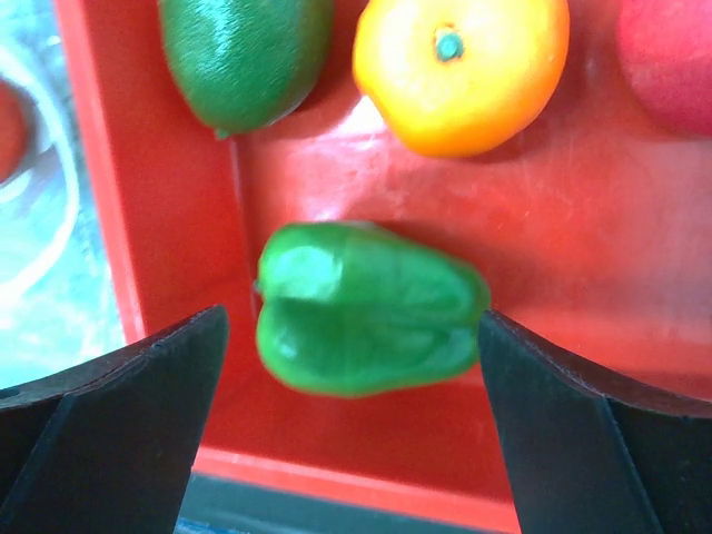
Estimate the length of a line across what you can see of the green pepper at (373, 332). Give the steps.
Actual size: about 6.3 cm
Endpoints: (372, 392), (375, 225)
Size in pixels = sqrt((375 - 372)^2 + (392 - 225)^2) = 167 px
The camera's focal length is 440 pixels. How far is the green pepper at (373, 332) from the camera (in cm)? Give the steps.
Distance = focal length * actual size / size in pixels = 440 * 6.3 / 167 = 16.6 cm
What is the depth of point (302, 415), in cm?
20.8
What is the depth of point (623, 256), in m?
0.186
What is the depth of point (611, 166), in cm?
17.9
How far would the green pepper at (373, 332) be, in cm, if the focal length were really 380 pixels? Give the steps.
Distance = focal length * actual size / size in pixels = 380 * 6.3 / 167 = 14.3 cm
